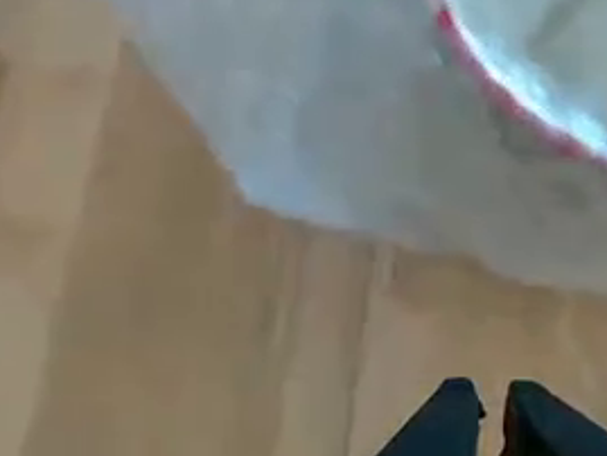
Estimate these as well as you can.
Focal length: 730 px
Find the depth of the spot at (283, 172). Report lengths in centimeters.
21.8 cm
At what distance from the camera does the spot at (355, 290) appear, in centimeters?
20.4 cm
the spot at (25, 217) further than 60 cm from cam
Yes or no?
no
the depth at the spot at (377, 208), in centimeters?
20.9 cm
